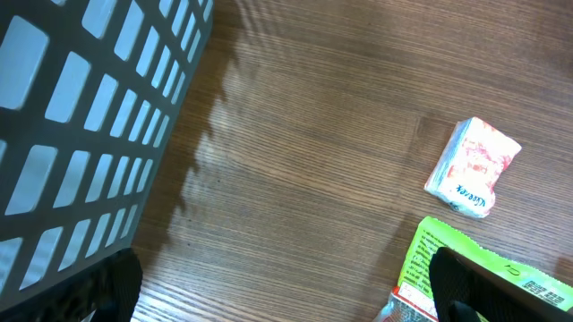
In the gripper's forward direction, the gap from the tips to the green packet measures 12.7 cm.
From the hand's current position, the green packet is to the right.
